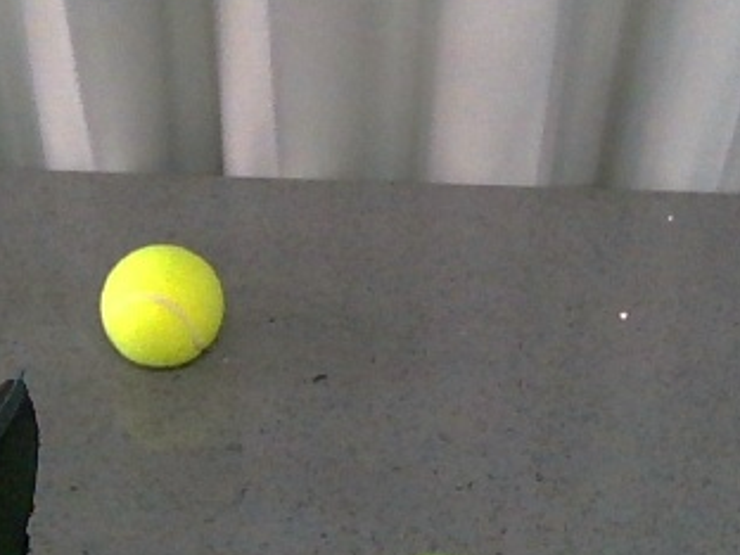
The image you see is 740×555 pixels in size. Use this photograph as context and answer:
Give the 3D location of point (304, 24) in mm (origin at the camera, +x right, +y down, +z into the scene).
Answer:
(-46, -179, 655)

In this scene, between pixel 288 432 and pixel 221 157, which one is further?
pixel 221 157

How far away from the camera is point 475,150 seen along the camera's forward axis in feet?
2.42

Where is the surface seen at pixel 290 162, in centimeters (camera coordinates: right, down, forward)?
(-6.1, -8.9, 72.0)

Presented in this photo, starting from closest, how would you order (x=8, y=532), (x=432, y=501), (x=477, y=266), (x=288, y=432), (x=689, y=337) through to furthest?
1. (x=8, y=532)
2. (x=432, y=501)
3. (x=288, y=432)
4. (x=689, y=337)
5. (x=477, y=266)

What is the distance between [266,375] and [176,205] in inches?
8.08

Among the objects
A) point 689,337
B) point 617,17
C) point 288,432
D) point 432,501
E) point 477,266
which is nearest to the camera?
point 432,501

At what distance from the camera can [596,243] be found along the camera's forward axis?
668 mm

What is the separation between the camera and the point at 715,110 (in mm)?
709

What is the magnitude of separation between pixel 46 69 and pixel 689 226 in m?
0.48

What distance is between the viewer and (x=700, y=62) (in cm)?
69.4

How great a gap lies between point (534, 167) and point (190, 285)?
331mm

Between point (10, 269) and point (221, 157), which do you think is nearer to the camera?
point (10, 269)

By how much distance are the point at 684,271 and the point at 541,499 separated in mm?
245

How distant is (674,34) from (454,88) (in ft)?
0.55

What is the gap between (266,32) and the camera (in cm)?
64.9

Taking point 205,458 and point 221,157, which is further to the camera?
point 221,157

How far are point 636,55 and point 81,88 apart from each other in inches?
16.42

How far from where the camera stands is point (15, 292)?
0.59 metres

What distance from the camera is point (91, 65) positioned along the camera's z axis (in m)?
0.67

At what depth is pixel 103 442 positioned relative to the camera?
485 mm

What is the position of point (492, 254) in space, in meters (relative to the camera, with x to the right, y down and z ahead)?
(0.083, -0.016, 0.650)

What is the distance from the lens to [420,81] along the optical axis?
0.72 m
